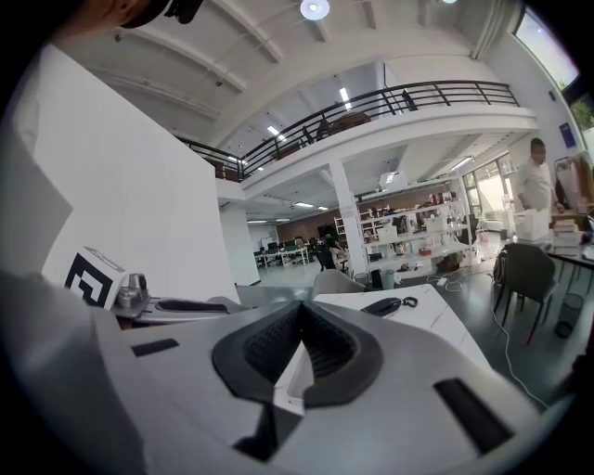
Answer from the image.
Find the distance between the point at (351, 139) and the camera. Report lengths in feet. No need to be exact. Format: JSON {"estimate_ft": 7}
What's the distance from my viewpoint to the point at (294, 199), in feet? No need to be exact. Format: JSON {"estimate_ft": 16}
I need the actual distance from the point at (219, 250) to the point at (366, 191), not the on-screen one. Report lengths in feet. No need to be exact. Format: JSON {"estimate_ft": 18}
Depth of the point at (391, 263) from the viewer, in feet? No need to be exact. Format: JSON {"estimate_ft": 7}
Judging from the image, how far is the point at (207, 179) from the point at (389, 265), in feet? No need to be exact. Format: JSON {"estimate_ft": 9}
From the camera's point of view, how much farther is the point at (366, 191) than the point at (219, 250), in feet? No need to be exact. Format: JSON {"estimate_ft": 13}
